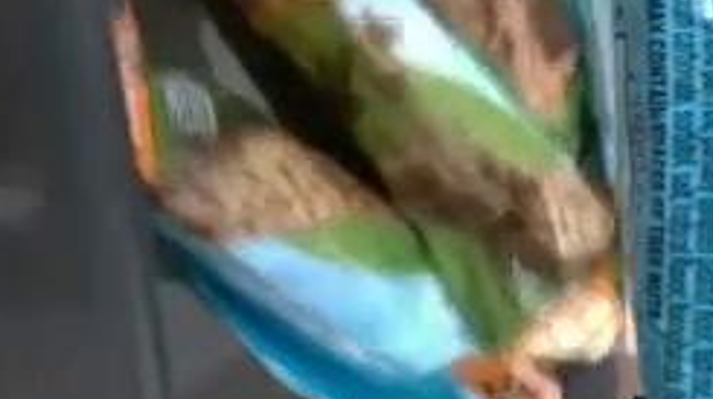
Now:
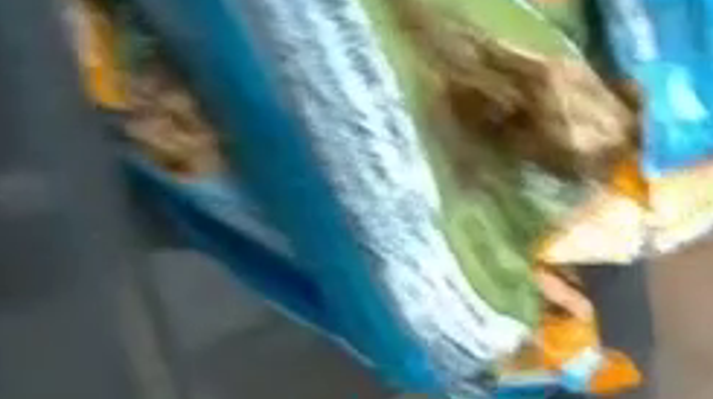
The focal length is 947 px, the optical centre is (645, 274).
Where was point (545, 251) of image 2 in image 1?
[525, 340]
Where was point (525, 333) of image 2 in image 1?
out of view
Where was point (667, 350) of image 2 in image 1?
out of view
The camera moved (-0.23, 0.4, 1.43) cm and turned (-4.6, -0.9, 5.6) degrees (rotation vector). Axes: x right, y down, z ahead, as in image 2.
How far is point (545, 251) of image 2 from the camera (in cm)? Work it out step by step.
Same point in image 1: (525, 340)
Lens distortion: small
With the camera's turn undone = (525, 340) rotated by (4.6, 0.9, -5.6) degrees = (544, 275)
Shift in y = 275 - 251 = 24 px
Pixels from centre = 275 - 274 = 1 px
Depth = (focal length * move down - pixels from centre * move ahead) / shift = (947 * 0.4 - 1 * 1.43) / 24 = (378.8 - 1.43) / 24 = 377.37 / 24 = 15.7 cm
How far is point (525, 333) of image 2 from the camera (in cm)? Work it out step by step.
Same point in image 1: out of view, so can't triangulate
Depth ≈ 15.6 cm
